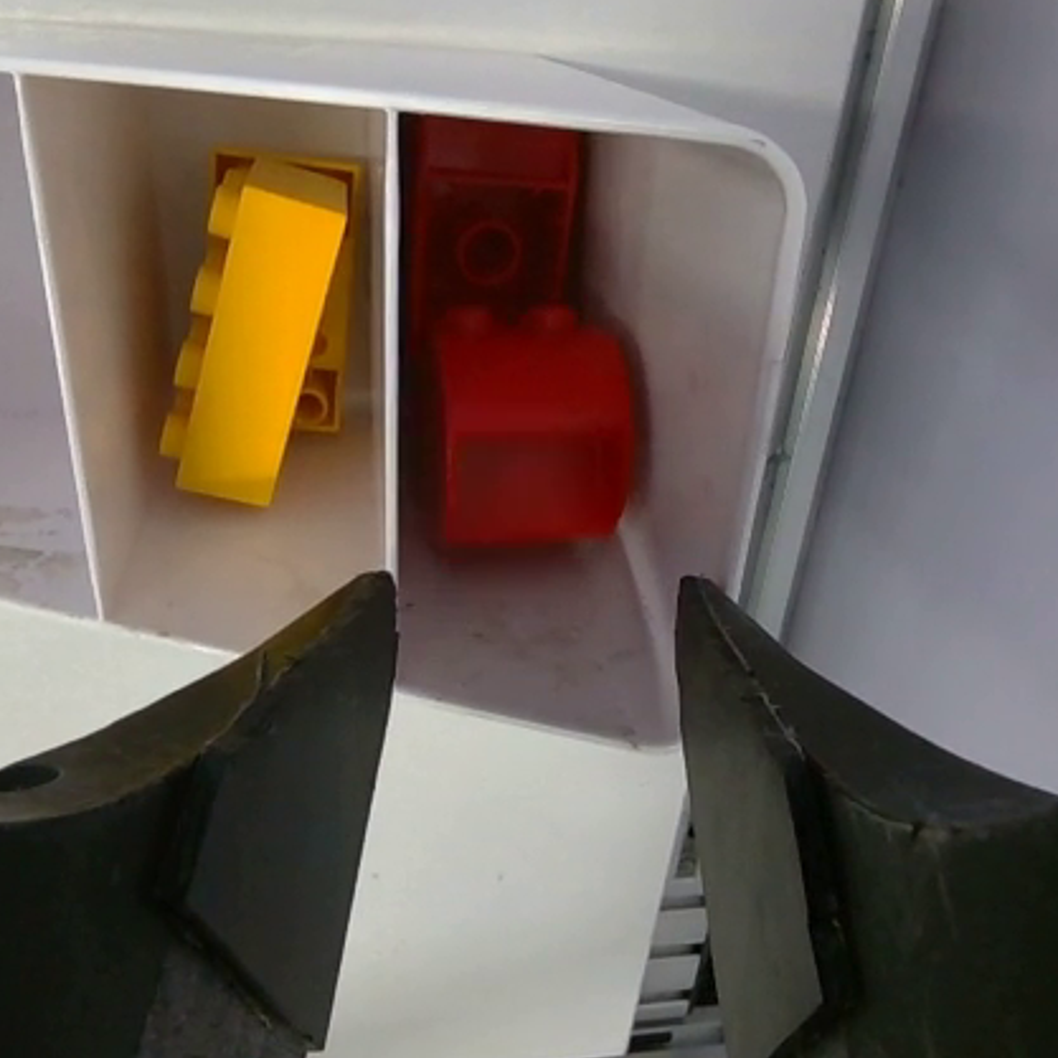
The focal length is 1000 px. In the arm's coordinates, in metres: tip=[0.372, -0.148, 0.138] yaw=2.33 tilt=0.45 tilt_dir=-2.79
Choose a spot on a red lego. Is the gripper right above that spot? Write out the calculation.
Red lego: pixel (529, 407)
Going straight down, the gripper lands at: (502, 480)
Gap right in the picture ≈ 0.005 m
Gap up in the picture ≈ 0.013 m
Picture right, in the arm's axes = (cos(yaw), sin(yaw)) = (cos(2.33), sin(2.33)) = (-0.688, 0.725)
Picture up, in the arm's axes = (-sin(yaw), cos(yaw)) = (-0.725, -0.688)
Move = gap right · picture right + gap up · picture up = 0.005 · (-0.688, 0.725) + 0.013 · (-0.725, -0.688) = (-0.013, -0.005) m
Target = tip + move = (0.372, -0.148) + (-0.013, -0.005) = (0.359, -0.153) m
Length of the move = √((-0.013)² + (-0.005)²) = 0.014 m
Lined up (within 0.02 m)? 0.014 < 0.02, so yes
